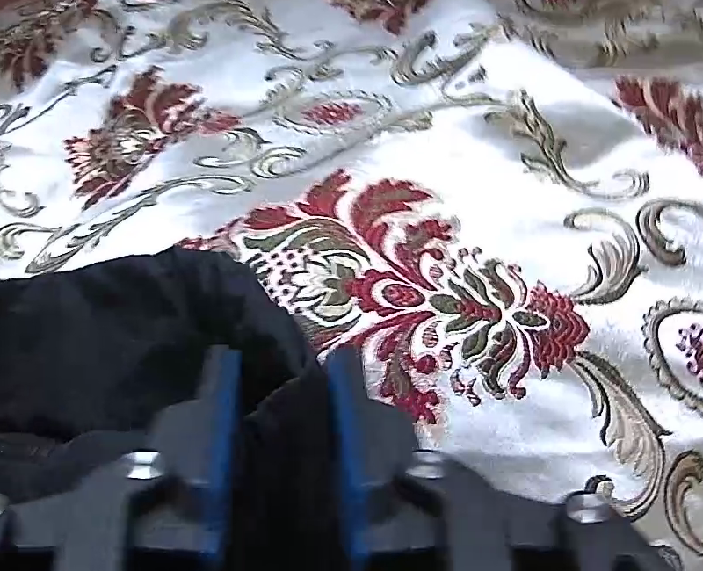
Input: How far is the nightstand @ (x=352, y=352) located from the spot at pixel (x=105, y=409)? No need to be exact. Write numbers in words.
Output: Not found
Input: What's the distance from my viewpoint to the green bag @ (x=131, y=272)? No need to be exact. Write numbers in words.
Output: Not in the image
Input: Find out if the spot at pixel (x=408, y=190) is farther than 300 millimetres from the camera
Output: No
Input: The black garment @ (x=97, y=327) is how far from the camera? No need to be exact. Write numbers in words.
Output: One hundred eighty-one millimetres
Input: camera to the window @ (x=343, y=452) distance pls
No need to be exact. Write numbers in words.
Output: No window in view
